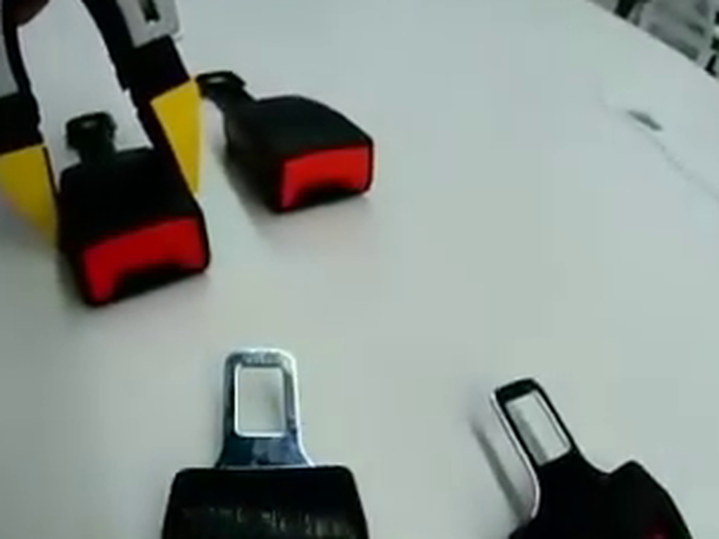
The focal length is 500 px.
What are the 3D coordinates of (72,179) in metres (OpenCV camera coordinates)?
(-0.116, -0.040, 0.181)

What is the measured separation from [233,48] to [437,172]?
212 millimetres

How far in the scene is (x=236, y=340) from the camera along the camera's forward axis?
0.170m

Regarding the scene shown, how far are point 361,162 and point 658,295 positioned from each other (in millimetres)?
167

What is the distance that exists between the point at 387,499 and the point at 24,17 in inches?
9.71

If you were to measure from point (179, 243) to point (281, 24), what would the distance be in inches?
13.23

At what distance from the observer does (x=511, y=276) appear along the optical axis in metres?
0.218

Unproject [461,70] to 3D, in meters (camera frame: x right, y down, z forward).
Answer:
(0.091, -0.166, 0.395)

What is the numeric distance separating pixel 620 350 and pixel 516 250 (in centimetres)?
6.7

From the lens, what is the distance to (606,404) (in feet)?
0.581

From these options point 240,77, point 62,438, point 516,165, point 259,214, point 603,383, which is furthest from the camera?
point 240,77

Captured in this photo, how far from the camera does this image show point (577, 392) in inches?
7.04

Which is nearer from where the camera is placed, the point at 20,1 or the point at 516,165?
the point at 20,1

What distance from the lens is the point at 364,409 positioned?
15.9 centimetres

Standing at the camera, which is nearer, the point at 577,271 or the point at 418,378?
the point at 418,378

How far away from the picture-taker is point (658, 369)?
195 millimetres

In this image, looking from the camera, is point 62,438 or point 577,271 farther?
point 577,271

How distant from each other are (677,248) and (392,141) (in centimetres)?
18.8

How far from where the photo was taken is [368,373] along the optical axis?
170mm

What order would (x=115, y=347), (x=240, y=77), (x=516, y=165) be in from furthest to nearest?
(x=240, y=77)
(x=516, y=165)
(x=115, y=347)

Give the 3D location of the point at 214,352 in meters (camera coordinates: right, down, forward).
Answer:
(-0.049, 0.028, 0.165)

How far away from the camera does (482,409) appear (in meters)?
0.167

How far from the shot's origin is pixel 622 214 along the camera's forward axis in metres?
0.278
